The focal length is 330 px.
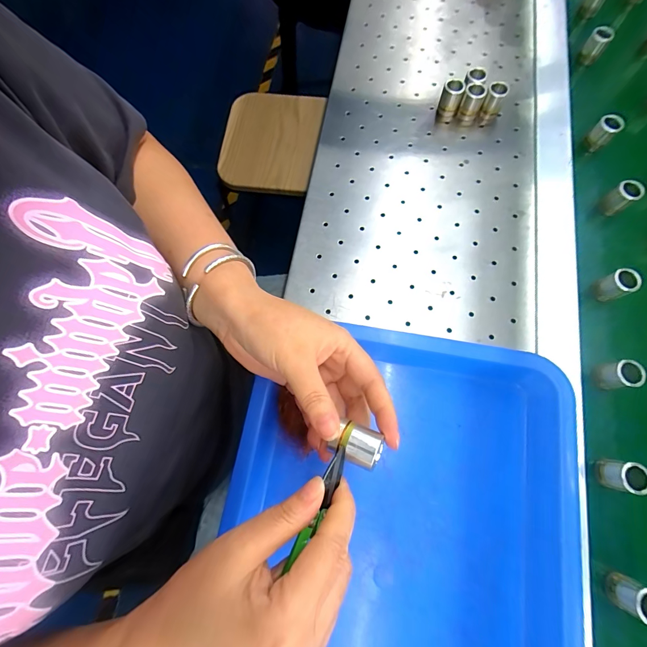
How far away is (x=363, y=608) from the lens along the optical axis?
0.844 feet

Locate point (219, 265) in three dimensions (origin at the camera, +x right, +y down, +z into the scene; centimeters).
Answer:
(-7.5, -4.2, 24.2)

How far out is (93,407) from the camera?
18.6 cm

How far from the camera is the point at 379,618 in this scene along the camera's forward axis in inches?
10.09

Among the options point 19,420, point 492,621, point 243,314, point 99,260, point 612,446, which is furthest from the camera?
point 612,446

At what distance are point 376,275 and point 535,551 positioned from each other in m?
0.262

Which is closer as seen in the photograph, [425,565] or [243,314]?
[243,314]

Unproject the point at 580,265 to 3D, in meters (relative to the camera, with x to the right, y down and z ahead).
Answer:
(0.266, -0.060, 0.345)

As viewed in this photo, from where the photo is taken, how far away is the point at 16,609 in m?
0.161

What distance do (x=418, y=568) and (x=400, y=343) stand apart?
17.8 centimetres

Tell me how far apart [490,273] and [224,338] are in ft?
0.875

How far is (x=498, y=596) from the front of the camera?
25.1 centimetres

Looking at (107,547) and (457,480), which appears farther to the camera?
(457,480)

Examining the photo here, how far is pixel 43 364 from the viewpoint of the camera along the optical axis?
0.549ft

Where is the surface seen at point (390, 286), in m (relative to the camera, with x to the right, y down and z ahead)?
(0.068, -0.037, 0.337)

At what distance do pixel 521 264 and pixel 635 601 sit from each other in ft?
0.914

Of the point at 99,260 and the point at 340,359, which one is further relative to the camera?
the point at 340,359

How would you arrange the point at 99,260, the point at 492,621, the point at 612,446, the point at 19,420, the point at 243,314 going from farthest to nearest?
the point at 612,446
the point at 492,621
the point at 243,314
the point at 99,260
the point at 19,420

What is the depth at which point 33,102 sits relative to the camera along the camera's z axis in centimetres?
17.8

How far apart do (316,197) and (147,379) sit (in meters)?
0.263

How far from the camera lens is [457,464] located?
28.5 cm

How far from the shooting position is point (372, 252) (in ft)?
1.148

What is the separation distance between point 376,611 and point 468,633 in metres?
0.069
